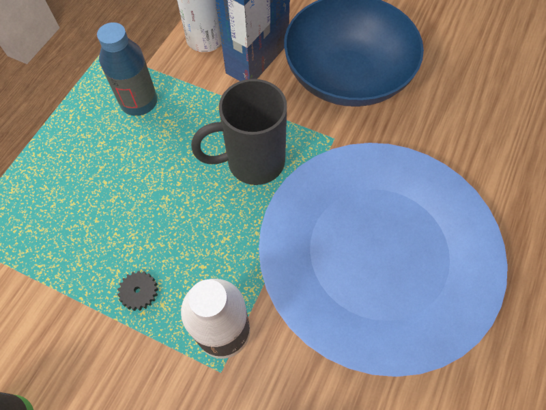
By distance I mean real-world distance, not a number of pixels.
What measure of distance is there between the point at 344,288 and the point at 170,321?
0.604 ft

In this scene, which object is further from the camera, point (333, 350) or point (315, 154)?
point (315, 154)

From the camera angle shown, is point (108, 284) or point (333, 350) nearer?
point (333, 350)

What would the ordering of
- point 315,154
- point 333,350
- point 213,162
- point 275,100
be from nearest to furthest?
point 333,350 < point 275,100 < point 213,162 < point 315,154

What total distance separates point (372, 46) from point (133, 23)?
54.32 inches

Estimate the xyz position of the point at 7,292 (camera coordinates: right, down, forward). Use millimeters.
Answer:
(-283, 93, 519)

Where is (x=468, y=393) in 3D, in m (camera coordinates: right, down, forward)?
(0.190, 0.183, 0.473)

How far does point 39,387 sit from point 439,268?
42.5 centimetres

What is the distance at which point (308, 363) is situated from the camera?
19.13 inches

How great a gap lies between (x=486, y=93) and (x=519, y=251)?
0.215 metres

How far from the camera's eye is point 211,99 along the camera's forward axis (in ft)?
2.058

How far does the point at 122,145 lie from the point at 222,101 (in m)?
0.171

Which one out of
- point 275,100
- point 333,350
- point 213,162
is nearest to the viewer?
point 333,350

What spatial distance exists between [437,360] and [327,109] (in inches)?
12.68

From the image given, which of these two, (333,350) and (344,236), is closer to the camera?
(333,350)

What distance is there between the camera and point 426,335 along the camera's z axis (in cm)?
48.6

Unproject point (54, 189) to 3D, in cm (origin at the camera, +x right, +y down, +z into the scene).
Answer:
(-25.7, -1.8, 57.2)

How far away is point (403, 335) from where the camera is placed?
48.8cm

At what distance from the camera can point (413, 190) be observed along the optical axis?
561mm

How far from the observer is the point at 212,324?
0.396 m

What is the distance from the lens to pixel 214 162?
55.4 centimetres

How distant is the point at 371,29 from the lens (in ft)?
2.143

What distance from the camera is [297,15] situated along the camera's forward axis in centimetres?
62.0
